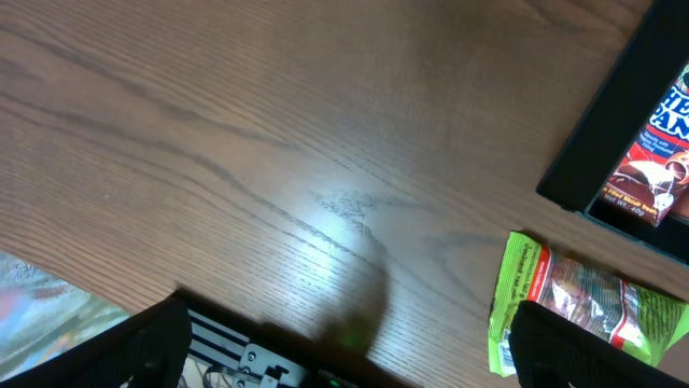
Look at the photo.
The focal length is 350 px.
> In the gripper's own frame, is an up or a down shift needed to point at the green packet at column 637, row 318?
Down.
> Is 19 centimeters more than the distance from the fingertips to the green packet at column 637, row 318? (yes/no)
No.
